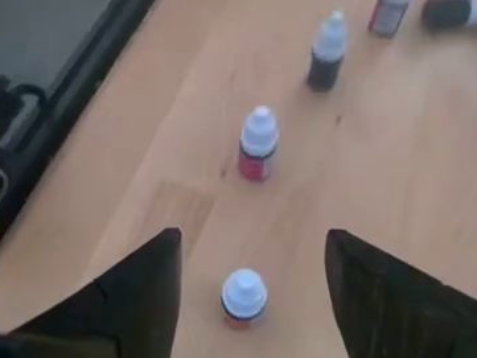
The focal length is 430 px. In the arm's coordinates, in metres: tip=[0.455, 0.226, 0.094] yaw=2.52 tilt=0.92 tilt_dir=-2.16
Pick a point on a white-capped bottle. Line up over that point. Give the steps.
White-capped bottle: pixel (243, 300)
Where the gripper would land: (248, 340)
Gap right in the picture ~ -0.002 m
Gap up in the picture ~ 0.007 m
Picture right, in the arm's axes = (cos(yaw), sin(yaw)) = (cos(2.52), sin(2.52)) = (-0.813, 0.582)
Picture up, in the arm's axes = (-sin(yaw), cos(yaw)) = (-0.582, -0.813)
Move = gap right * picture right + gap up * picture up = -0.002 * (-0.813, 0.582) + 0.007 * (-0.582, -0.813) = (-0.002, -0.007) m
Goal = tip + move = (0.455, 0.226) + (-0.002, -0.007) = (0.453, 0.219) m
Length of the move = sqrt((-0.002)**2 + (-0.007)**2) = 0.007 m
Lined up to begin with (within 0.02 m)? 0.007 < 0.02, so yes
